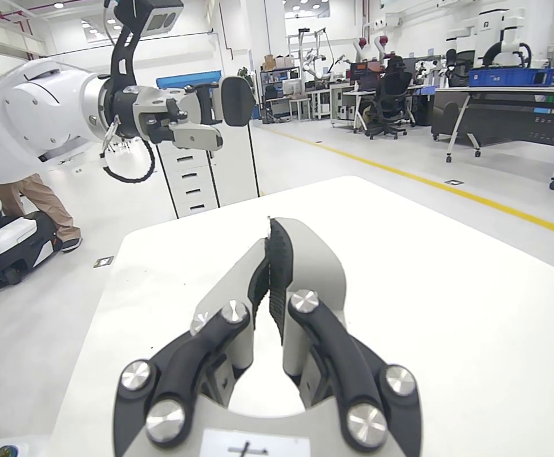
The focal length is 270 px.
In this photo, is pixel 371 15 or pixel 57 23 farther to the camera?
pixel 371 15

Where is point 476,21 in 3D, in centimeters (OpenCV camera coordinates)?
(254.6, -262.5, 348.6)

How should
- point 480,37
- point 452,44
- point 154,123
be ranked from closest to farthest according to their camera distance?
point 154,123 → point 480,37 → point 452,44

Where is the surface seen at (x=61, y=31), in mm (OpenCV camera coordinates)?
(-4212, -3926, 4757)

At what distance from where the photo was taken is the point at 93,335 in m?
0.335

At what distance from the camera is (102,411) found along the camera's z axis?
0.782 ft

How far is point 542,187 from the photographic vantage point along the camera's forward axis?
6.956ft

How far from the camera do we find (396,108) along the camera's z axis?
4.388 meters

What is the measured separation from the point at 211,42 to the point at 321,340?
6999 mm

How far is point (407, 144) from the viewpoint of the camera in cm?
384.6

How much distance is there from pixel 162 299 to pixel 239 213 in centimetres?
29.8

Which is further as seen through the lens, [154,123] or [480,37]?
[480,37]

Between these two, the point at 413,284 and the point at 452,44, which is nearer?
the point at 413,284

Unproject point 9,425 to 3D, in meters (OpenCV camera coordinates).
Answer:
(-1.028, 0.764, 0.852)

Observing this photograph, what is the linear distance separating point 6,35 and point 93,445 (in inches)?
282.76

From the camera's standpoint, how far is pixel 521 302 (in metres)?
0.297

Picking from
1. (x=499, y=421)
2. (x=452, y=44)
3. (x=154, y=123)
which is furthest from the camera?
(x=452, y=44)

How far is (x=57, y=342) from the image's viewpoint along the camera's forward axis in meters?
1.228

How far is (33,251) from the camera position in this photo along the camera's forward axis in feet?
5.918

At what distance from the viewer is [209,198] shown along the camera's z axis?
7.626 ft

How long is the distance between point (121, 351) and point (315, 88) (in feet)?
20.405

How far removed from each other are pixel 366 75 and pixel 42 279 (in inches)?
200.30

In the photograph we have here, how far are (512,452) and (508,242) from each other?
70.97 inches
